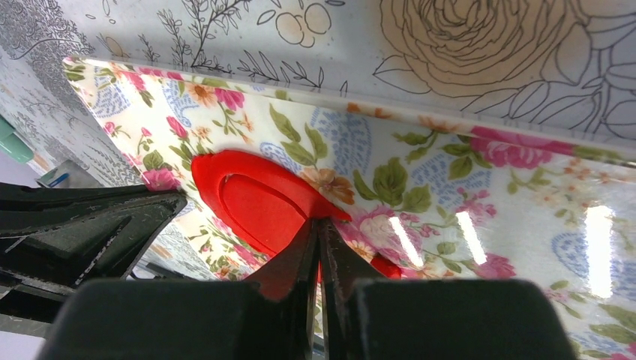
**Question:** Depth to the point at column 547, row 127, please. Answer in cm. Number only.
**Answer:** 8

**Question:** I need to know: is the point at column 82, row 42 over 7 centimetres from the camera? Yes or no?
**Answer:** Yes.

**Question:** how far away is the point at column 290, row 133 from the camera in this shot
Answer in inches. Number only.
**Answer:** 5

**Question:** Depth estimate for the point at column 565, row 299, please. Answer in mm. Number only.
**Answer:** 105

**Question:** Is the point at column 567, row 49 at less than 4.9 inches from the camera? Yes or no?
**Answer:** Yes.

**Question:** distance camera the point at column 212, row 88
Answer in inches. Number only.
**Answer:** 5

